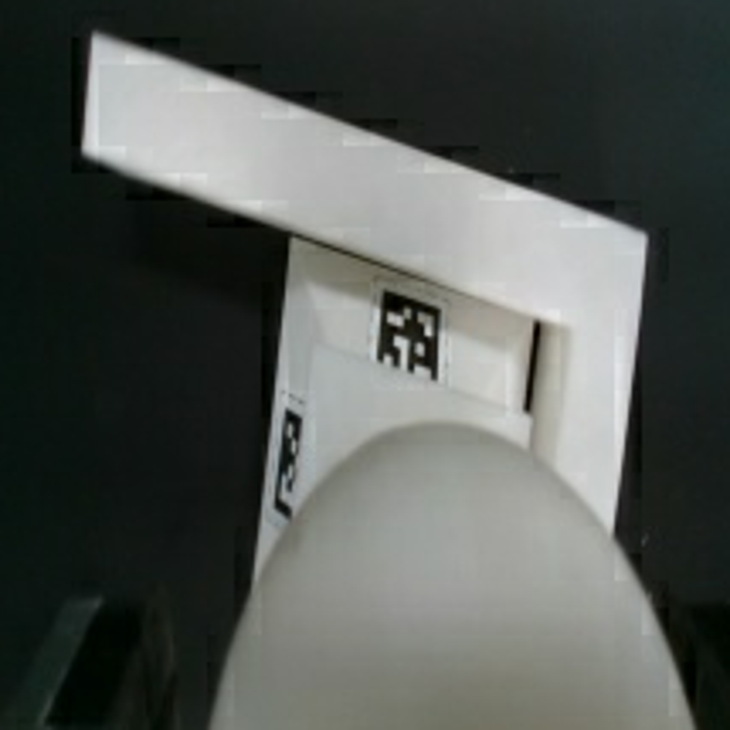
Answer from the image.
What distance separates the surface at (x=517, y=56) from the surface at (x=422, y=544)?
About 148 millimeters
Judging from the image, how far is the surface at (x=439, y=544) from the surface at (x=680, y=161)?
About 166 millimeters
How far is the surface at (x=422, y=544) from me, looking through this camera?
About 69 millimeters
